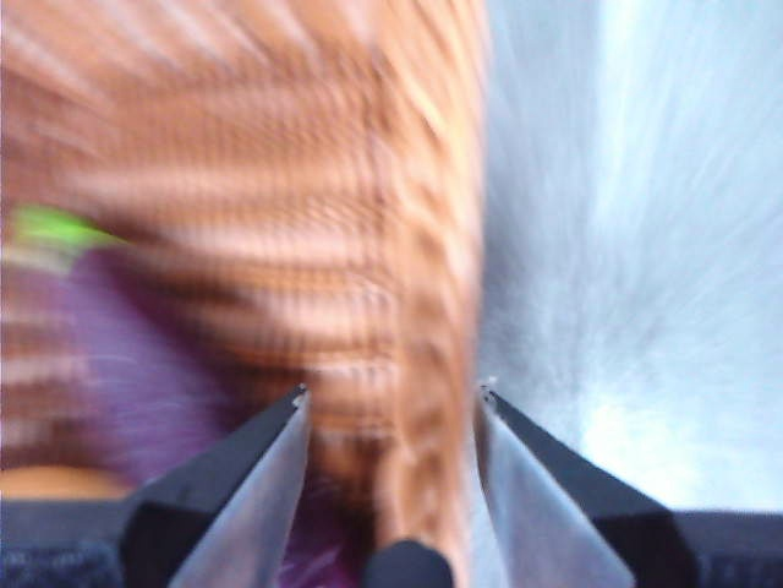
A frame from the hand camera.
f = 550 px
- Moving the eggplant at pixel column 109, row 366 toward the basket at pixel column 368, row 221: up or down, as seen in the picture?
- Up
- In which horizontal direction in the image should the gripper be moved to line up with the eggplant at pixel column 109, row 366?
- Left
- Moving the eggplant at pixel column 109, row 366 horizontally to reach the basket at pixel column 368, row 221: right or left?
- Right
